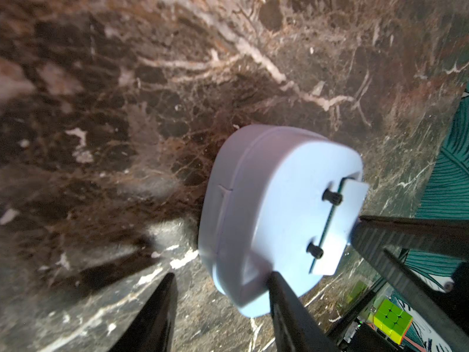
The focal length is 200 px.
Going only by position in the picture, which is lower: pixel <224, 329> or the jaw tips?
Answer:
In the picture, pixel <224, 329> appears lower than the jaw tips.
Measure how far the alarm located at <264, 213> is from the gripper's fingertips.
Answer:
That's about 42 mm.
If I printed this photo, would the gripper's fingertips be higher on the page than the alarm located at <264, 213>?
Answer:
No.
